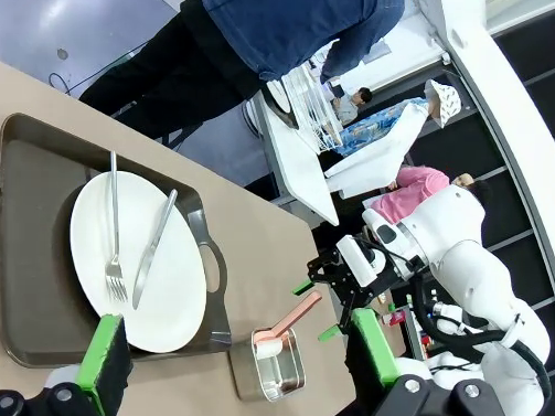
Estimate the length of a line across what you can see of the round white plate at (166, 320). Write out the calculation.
Physical size ≈ 24.9 cm
Opposite edges: (95, 178), (180, 346)
Apparent size = √((180 - 95)² + (346 - 178)²) = 188 px
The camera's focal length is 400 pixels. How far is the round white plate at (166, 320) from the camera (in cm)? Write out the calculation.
Depth = focal length × physical size / apparent size = 400 × 24.9 / 188 = 53.0 cm
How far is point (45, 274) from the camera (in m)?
0.402
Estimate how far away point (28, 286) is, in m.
0.376
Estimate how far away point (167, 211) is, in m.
0.607
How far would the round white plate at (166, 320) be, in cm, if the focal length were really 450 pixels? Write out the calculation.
Depth = focal length × physical size / apparent size = 450 × 24.9 / 188 = 59.6 cm
